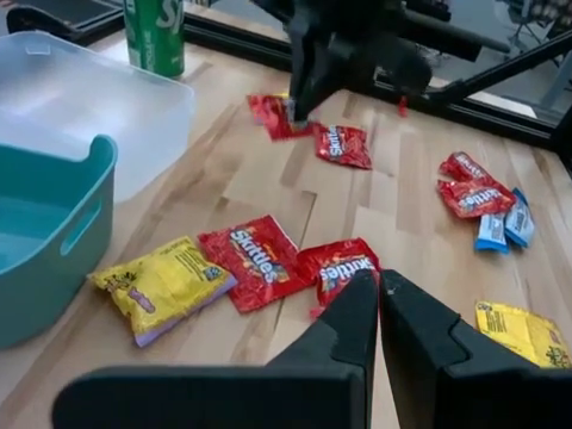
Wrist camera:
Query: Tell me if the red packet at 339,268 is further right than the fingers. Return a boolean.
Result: False
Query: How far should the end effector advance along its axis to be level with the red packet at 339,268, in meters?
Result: 0.192 m
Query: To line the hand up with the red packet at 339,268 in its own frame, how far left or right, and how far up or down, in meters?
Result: 0.014 m to the left and 0.094 m down
